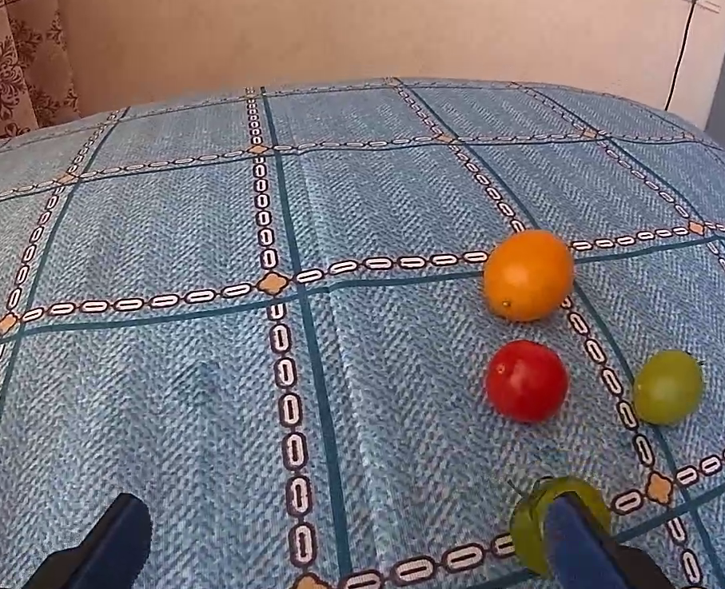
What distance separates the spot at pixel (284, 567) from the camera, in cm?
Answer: 12.2 cm from the camera.
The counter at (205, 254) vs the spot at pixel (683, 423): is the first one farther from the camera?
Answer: yes
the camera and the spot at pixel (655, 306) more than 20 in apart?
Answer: no
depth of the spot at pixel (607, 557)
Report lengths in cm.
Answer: It's about 7.5 cm away.
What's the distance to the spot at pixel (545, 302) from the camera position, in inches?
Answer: It's 7.3 in away.
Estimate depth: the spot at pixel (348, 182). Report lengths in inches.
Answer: The camera is 10.5 in from the spot at pixel (348, 182).
